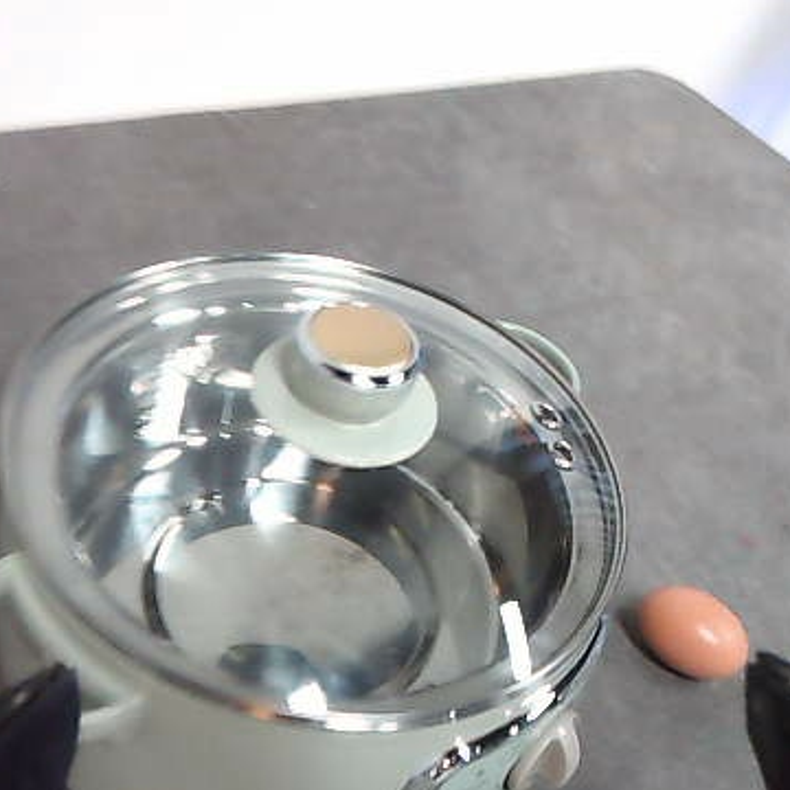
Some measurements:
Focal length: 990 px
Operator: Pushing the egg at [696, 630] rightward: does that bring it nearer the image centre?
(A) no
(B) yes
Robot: A
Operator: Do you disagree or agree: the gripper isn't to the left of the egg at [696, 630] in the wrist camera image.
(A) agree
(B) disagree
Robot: B
